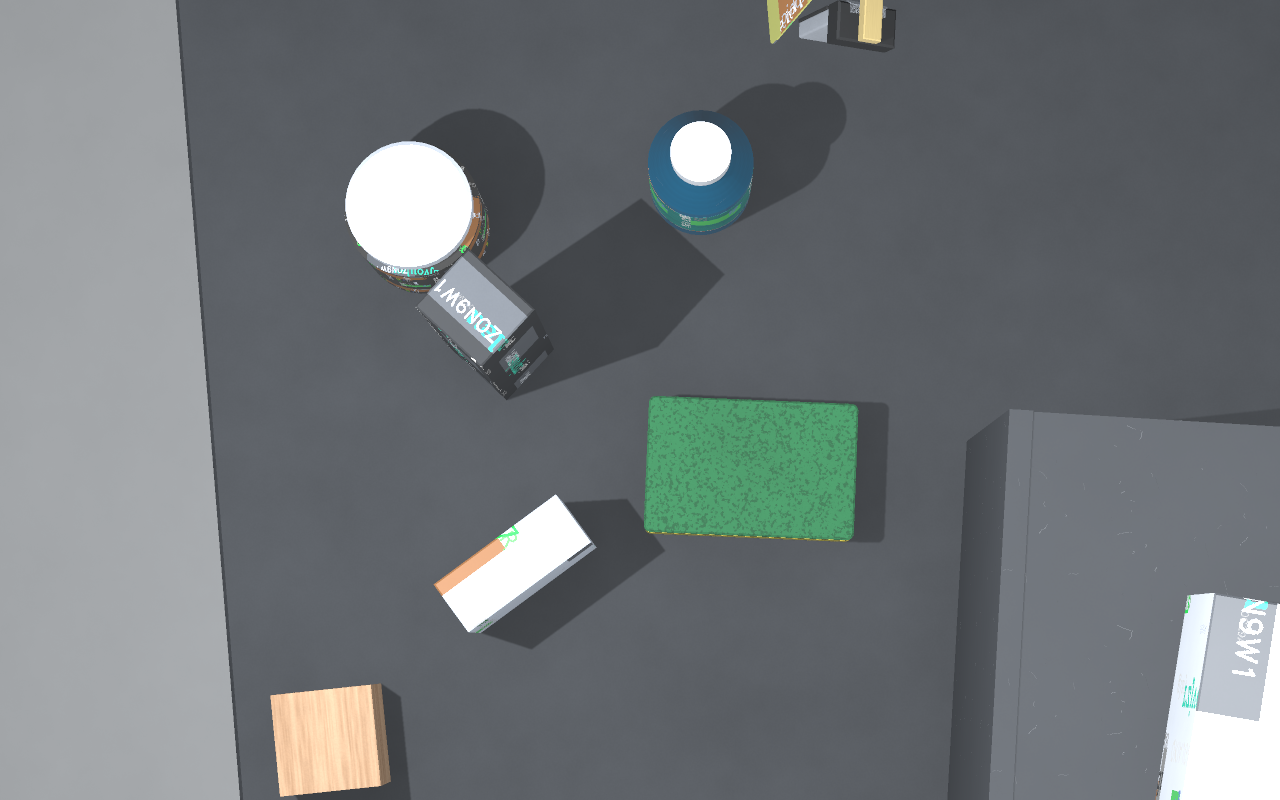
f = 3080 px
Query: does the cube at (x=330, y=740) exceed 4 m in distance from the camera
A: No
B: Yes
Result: A
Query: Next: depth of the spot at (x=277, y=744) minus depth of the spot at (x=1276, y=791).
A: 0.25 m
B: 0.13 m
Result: A
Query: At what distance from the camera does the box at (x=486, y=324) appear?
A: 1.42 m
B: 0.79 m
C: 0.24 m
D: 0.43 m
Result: A
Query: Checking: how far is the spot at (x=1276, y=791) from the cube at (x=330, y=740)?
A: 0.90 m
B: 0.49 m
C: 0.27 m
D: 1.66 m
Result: B
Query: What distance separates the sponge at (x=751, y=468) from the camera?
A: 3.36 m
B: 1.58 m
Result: B
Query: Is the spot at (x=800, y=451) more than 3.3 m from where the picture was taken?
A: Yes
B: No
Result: B
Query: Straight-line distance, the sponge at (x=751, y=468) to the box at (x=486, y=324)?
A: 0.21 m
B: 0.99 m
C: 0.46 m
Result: A
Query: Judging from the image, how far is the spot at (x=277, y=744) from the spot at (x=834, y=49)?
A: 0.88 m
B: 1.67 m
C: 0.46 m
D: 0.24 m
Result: C
